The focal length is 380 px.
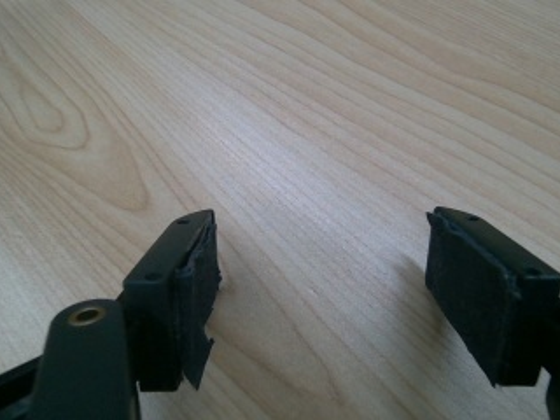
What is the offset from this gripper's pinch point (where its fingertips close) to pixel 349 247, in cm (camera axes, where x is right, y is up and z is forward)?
(0.9, -0.5, 0.4)

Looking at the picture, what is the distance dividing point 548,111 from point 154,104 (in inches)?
5.97

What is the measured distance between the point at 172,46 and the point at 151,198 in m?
0.078

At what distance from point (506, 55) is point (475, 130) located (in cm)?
4.8

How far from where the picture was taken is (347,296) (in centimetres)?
10.9

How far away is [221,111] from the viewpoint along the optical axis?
14.7 cm

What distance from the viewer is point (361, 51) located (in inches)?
6.37

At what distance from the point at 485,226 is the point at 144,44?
156 mm

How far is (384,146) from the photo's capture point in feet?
0.445

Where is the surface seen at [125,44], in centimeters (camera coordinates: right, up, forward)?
(-6.8, 7.3, 16.8)

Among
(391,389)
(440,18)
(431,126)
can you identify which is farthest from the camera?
(440,18)

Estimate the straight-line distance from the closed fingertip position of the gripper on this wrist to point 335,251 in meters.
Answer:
0.009

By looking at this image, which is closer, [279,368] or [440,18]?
[279,368]

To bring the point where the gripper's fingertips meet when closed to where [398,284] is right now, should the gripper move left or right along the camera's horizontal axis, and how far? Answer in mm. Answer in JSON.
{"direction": "right", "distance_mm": 22}

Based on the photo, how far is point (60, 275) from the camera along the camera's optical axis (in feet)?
0.377

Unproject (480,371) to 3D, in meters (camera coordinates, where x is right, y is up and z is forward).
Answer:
(0.053, -0.043, 0.098)

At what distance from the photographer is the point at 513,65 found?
0.508ft

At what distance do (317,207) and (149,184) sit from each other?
5.7 centimetres

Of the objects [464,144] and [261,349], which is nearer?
[261,349]

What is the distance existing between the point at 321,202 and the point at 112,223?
0.221ft

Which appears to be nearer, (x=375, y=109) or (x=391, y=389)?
(x=391, y=389)

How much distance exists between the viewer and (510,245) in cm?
7.0

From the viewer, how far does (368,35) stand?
0.167 meters

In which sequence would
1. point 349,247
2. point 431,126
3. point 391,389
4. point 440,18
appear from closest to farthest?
point 391,389 < point 349,247 < point 431,126 < point 440,18

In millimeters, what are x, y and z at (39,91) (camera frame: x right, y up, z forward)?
(-96, 47, 155)

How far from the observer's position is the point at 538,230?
0.117 metres

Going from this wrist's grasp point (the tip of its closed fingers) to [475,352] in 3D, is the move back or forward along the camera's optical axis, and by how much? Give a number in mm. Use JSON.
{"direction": "back", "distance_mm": 39}
